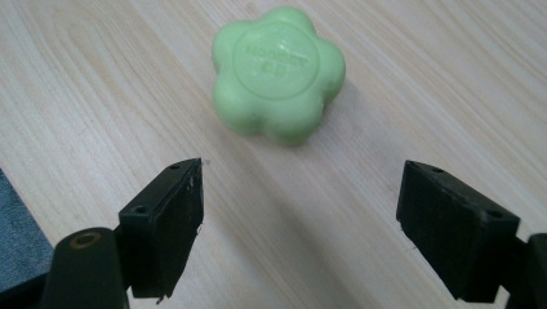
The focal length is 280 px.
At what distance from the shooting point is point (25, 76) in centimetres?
15.3

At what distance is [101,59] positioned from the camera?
15.8cm

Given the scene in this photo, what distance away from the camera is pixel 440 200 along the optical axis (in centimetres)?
7.5

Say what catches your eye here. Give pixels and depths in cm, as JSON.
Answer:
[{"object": "soap", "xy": [278, 72], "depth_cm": 12.3}]

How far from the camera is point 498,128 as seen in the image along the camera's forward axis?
0.525ft

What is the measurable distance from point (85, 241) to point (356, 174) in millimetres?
125

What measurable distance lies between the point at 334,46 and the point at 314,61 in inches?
0.60

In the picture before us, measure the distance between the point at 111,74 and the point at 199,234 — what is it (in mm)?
102

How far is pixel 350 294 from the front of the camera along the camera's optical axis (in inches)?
5.51

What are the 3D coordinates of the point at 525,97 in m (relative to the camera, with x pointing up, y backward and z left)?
(0.034, -0.164, -0.149)

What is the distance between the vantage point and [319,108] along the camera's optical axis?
125 mm

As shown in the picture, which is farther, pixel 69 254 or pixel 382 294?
pixel 382 294

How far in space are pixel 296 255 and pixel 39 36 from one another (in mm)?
188

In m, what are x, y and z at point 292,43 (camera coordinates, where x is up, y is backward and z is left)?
(0.050, -0.126, -0.009)

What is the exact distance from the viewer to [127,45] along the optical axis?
0.160 metres

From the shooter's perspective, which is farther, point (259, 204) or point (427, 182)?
point (259, 204)

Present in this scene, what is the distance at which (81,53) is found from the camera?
6.20 inches

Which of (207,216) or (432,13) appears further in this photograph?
(432,13)
